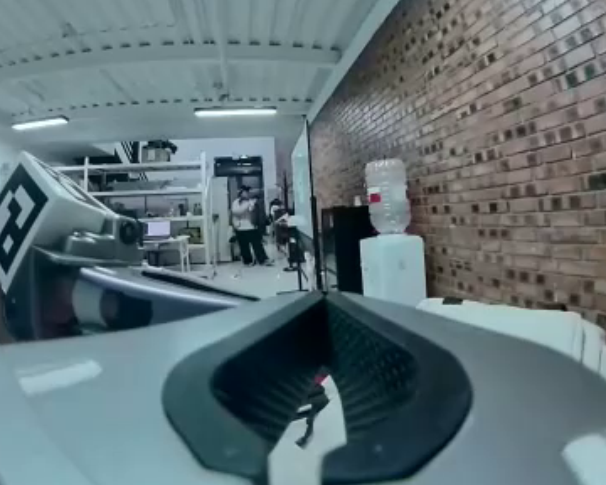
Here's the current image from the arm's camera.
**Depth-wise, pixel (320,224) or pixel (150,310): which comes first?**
pixel (150,310)

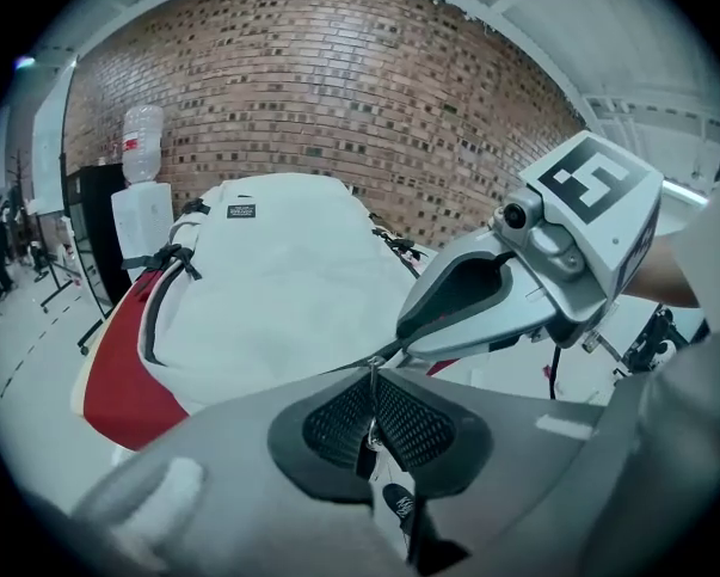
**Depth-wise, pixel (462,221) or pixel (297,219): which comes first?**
pixel (297,219)

